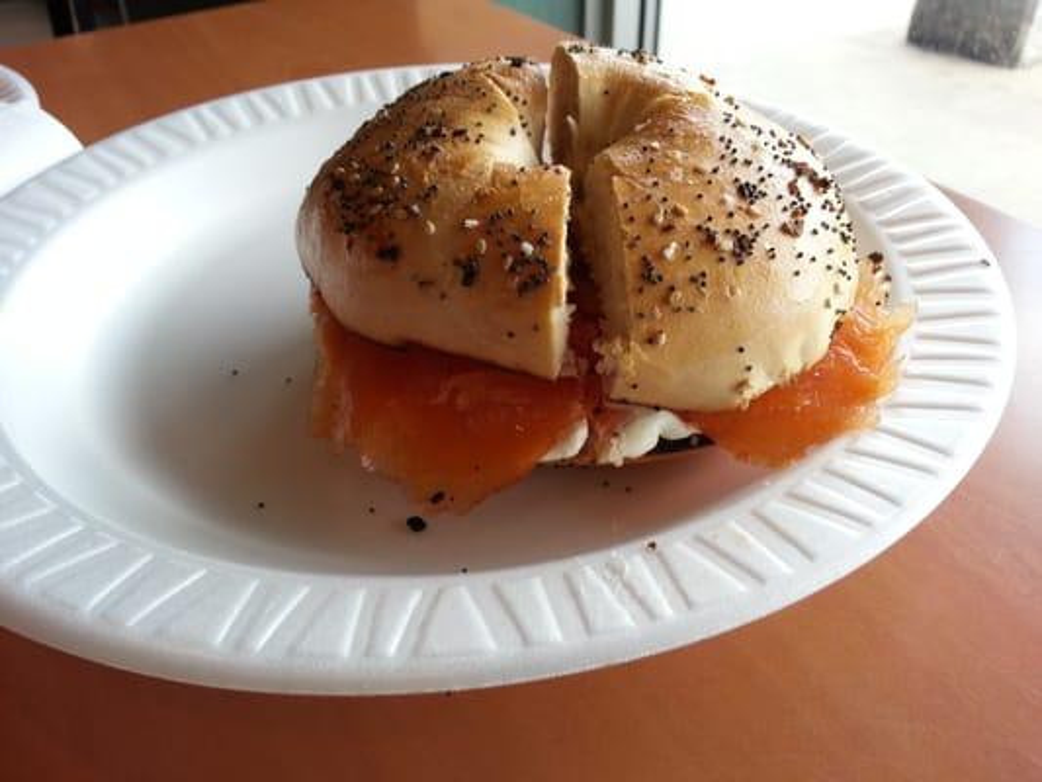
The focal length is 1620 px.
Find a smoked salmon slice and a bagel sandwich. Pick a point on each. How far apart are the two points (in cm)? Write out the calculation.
Smoked salmon slice: at (820, 388), depth ≈ 33.8 cm
Bagel sandwich: at (585, 278), depth ≈ 34.2 cm
Offset across the image ≈ 5.4 cm
Depth offset = 34.2 − 33.8 = 0.4 cm
Total distance = √(offset across the image² + depth offset²) = √(5.4² + 0.4²) = 5.4 cm
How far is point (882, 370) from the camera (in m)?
0.341
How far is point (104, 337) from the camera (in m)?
0.398
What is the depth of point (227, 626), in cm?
28.8
